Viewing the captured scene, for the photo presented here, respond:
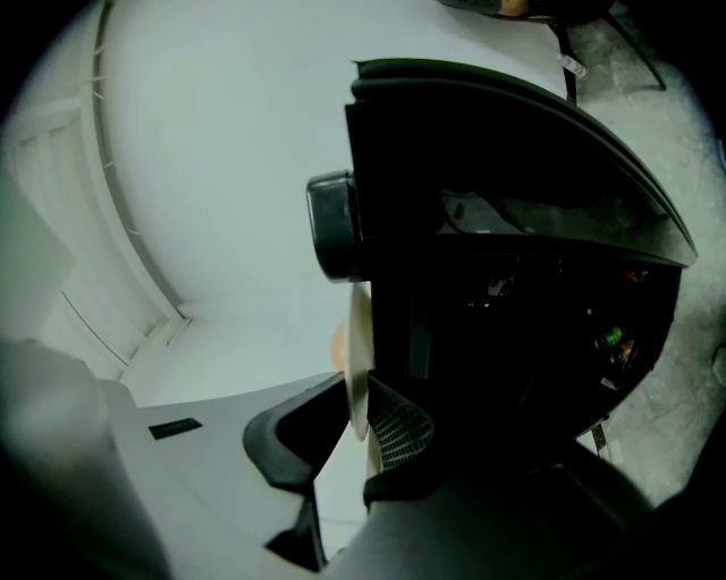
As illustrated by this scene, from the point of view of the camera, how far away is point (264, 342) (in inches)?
34.73

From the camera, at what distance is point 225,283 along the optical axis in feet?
2.881

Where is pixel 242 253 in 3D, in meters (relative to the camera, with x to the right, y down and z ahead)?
(-0.616, -0.180, 0.757)

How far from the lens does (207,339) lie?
915mm

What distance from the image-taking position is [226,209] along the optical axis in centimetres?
61.2

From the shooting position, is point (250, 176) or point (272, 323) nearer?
point (250, 176)

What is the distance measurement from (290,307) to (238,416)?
0.633 meters

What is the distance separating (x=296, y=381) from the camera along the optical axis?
27.84 inches

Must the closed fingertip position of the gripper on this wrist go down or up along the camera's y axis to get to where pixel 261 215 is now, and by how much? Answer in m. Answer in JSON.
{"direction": "up", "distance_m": 0.369}

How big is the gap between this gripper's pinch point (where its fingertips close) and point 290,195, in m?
0.708

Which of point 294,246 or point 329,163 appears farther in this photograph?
point 294,246

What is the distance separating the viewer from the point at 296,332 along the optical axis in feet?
3.051

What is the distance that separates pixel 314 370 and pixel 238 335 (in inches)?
23.59

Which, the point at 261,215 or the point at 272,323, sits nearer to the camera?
the point at 261,215

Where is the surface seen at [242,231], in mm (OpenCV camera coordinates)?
(-570, -268, 687)

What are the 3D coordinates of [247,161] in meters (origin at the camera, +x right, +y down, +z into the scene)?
(-0.450, -0.496, 0.500)

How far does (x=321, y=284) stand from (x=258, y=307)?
483 mm

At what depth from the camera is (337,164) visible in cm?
53.6

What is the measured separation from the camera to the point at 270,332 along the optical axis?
3.078 ft

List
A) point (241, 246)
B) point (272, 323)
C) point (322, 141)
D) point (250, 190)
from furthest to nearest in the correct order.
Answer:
1. point (272, 323)
2. point (241, 246)
3. point (250, 190)
4. point (322, 141)

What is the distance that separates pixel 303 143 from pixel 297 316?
867mm

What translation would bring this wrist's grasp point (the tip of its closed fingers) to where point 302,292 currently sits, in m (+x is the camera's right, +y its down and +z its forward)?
(-0.327, -0.029, 0.800)

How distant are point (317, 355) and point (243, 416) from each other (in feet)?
1.511

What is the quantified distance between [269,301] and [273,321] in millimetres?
138

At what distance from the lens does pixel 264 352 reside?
0.833 meters

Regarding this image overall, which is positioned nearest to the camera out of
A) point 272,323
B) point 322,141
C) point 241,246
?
point 322,141
